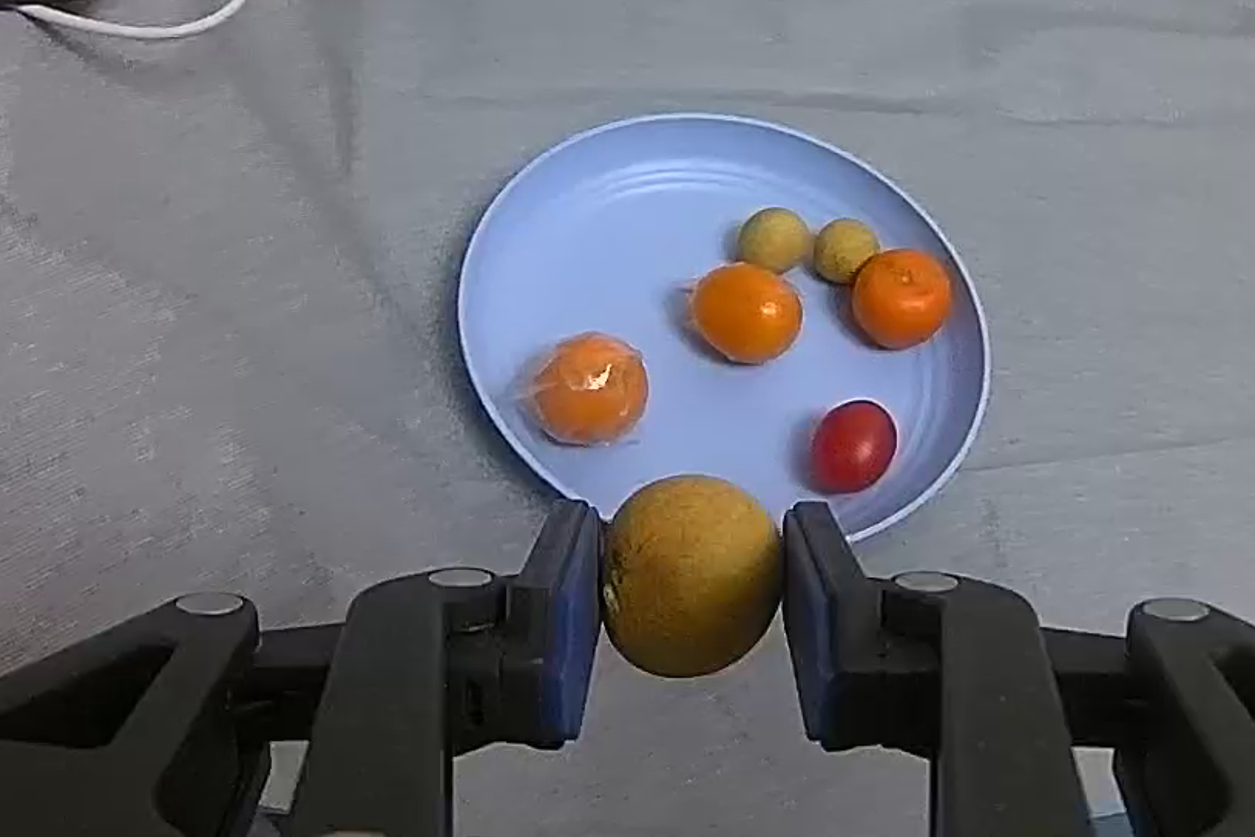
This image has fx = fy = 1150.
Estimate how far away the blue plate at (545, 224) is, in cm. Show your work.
Real span ~ 20.1 cm
Opposite edges: (455, 288), (990, 351)
Span in the image = sqrt((990 - 455)**2 + (351 - 288)**2) = 539 px
Distance from the camera = focal length * real span / span in the image = 1150 * 20.1 / 539 = 42.9 cm
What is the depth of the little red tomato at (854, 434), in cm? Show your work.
Real span ~ 3.4 cm
Opposite edges: (843, 494), (862, 400)
Span in the image = sqrt((862 - 843)**2 + (494 - 400)**2) = 96 px
Distance from the camera = focal length * real span / span in the image = 1150 * 3.4 / 96 = 40.7 cm
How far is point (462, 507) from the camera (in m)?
0.369
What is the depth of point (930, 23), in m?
0.578
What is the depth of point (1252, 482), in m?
0.434
